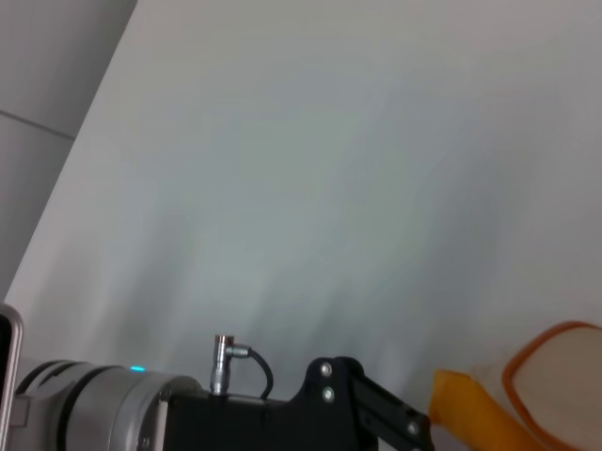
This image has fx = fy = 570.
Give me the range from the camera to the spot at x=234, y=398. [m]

~0.331m

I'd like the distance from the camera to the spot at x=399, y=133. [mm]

~367mm

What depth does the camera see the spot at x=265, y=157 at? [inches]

~17.0in

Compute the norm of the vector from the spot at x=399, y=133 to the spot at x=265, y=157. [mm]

~112mm

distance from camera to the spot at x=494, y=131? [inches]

~13.0in

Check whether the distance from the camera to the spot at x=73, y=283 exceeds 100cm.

Nope

